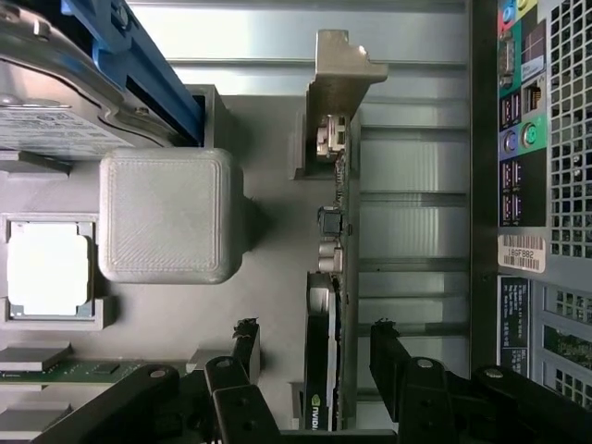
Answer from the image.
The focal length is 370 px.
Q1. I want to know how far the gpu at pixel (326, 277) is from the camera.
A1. 14.6 cm.

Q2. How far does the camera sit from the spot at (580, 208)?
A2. 15.1 cm.

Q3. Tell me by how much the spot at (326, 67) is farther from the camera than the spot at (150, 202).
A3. 2.1 cm.

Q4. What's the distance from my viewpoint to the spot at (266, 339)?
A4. 21.6 cm.

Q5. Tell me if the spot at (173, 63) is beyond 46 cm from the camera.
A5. No.

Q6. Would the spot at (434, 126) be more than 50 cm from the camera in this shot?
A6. No.

